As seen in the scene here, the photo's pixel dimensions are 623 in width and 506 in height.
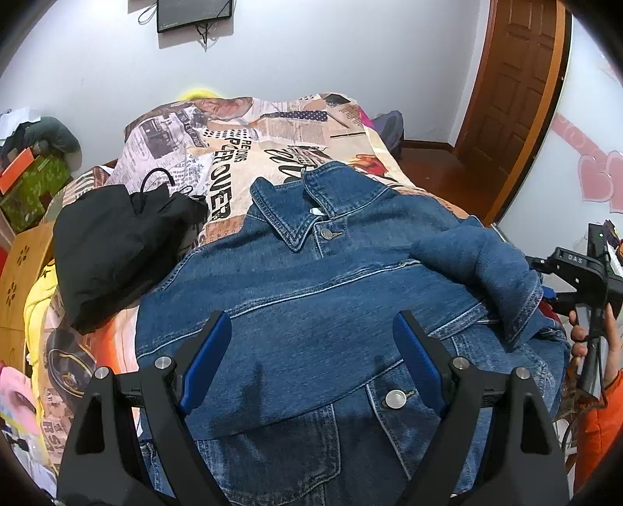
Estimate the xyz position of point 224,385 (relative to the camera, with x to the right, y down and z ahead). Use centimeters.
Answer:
(-7.2, 11.1, 16.8)

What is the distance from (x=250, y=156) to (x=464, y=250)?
0.374 metres

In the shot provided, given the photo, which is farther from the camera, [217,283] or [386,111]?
[386,111]

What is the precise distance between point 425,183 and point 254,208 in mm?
1504

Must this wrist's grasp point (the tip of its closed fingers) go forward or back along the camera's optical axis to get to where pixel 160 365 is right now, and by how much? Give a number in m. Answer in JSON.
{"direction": "back", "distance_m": 0.065}

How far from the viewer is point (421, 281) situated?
21.0cm

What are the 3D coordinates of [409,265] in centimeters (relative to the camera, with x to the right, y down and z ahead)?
(10.1, 1.3, 23.1)

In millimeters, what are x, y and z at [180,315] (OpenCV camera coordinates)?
(-145, 70, 230)

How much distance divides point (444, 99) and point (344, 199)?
80.26 inches

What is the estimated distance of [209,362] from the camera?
0.268 feet

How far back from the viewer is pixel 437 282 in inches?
8.14

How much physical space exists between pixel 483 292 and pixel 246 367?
0.229 m

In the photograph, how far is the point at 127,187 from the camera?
400mm

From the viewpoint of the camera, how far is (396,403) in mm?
144

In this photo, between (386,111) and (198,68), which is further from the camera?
(386,111)

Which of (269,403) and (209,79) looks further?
(209,79)

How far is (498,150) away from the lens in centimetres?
136.8

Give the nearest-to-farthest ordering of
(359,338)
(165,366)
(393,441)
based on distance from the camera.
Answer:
(165,366) < (393,441) < (359,338)

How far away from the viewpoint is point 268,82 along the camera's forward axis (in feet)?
3.729

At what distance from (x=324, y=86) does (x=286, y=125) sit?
0.972 meters

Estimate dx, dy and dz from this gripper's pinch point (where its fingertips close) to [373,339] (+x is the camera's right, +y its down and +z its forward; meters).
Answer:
(0.050, 0.036, 0.048)

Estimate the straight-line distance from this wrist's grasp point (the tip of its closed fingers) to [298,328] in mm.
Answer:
69

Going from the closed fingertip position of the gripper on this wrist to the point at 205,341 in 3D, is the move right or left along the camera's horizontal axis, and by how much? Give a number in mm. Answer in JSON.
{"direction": "left", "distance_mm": 42}

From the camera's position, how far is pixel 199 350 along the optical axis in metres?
0.078

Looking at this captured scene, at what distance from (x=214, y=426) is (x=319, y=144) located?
64.4 cm

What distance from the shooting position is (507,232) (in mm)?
1024

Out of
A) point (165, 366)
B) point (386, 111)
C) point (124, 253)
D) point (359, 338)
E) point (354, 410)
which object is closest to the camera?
point (165, 366)
